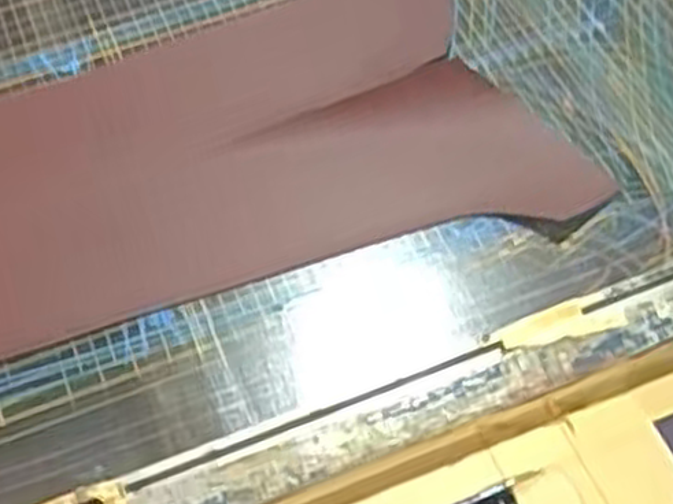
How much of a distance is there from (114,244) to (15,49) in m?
0.180

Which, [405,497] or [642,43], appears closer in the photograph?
[405,497]

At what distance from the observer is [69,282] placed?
0.576 meters

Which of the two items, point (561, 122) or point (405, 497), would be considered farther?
point (561, 122)

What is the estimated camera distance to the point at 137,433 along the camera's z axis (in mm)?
531

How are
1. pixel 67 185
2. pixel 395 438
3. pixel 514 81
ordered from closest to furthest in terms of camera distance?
pixel 395 438 < pixel 67 185 < pixel 514 81

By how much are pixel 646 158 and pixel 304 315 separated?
24.9 centimetres

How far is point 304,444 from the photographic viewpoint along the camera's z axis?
0.504m

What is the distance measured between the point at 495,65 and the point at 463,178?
114mm

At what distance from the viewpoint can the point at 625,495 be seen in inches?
20.58

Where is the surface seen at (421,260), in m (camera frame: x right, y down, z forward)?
(0.051, 0.005, 0.598)

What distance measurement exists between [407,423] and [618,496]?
114 mm

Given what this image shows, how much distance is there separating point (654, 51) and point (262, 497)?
0.418 metres

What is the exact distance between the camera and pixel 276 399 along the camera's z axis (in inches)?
21.49

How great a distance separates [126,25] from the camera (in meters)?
0.674

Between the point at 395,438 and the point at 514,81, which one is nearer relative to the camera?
the point at 395,438

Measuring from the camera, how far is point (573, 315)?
55.1 cm

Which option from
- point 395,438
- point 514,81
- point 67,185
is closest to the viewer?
point 395,438

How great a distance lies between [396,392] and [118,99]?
27.5cm

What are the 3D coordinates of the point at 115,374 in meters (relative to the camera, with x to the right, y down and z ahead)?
(-0.125, 0.069, 0.545)

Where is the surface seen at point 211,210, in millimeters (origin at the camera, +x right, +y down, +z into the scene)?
(-77, -26, 599)

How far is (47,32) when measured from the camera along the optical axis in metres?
0.675

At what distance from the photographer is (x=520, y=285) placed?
0.595 m
